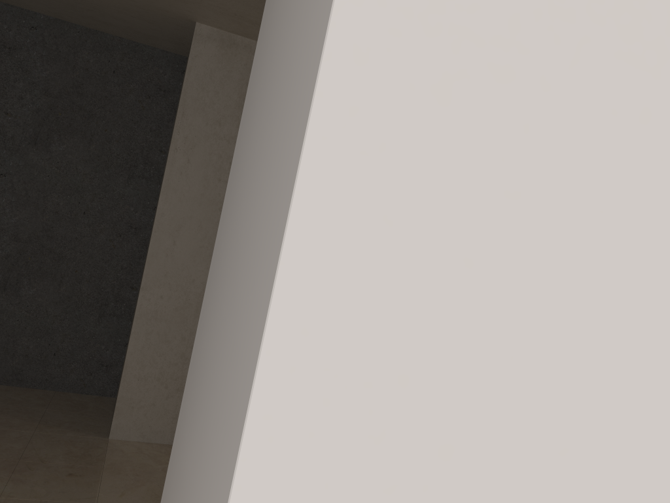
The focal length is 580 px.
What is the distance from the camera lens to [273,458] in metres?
0.61

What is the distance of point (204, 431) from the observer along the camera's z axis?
2.72 feet

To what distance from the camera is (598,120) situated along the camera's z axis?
710 mm

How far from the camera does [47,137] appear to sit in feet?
12.9

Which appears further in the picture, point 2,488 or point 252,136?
point 2,488

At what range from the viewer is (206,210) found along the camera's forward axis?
3.49m

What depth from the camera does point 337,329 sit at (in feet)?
2.05

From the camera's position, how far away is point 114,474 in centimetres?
296

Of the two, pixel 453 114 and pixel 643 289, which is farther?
pixel 643 289

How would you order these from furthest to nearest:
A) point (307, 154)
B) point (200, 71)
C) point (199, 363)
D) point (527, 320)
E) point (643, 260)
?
point (200, 71), point (199, 363), point (643, 260), point (527, 320), point (307, 154)

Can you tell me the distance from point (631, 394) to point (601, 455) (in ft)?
0.29

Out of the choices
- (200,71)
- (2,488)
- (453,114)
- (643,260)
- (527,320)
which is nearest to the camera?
(453,114)

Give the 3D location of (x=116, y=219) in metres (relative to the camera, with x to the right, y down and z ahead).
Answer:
(-1.54, -0.23, 4.09)

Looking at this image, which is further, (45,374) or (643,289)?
(45,374)

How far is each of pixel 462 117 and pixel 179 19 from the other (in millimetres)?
3205

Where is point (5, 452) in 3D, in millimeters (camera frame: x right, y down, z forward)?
(-1680, 1023, 2959)

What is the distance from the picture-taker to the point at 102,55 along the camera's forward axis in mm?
4000

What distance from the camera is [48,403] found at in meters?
3.76

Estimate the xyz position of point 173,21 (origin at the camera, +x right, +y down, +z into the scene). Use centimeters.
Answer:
(-97, -138, 348)

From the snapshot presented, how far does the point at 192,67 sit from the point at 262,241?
9.89 ft

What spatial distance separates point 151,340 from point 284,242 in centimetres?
307

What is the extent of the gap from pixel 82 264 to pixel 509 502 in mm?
3878

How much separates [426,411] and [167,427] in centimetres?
317
